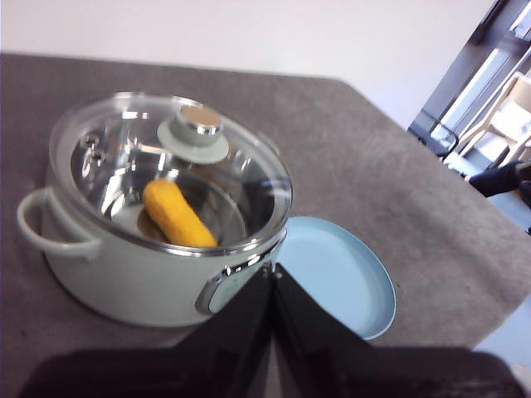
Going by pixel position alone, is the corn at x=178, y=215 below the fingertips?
no

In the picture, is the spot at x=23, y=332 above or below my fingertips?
below

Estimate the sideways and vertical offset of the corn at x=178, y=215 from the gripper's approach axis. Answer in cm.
left: 9.8; down: 8.3

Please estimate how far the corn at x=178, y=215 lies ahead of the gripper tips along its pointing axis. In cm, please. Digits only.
25.1

